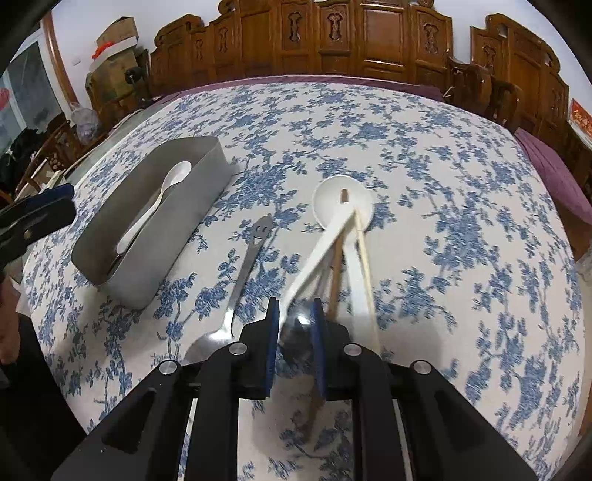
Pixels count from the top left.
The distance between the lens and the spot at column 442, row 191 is 22 cm.
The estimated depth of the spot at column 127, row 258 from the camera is 15 cm.
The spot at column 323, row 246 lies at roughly 17 cm from the camera.
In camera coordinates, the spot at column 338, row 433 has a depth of 11 cm.
